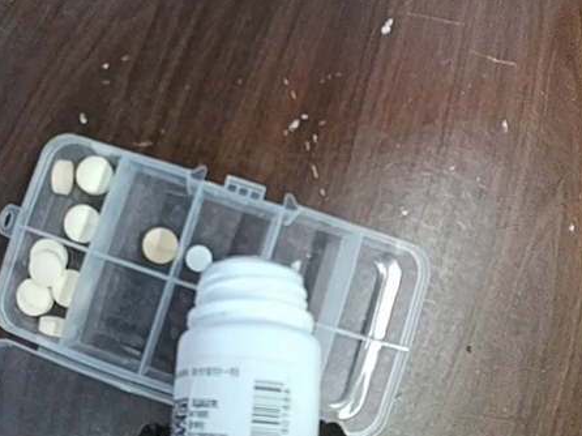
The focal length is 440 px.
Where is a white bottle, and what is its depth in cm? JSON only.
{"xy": [245, 410], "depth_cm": 7.7}
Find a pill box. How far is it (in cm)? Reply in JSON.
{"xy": [55, 404], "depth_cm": 13.2}
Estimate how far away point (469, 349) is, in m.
0.144
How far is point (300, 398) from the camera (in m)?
0.081
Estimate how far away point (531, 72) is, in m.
0.165
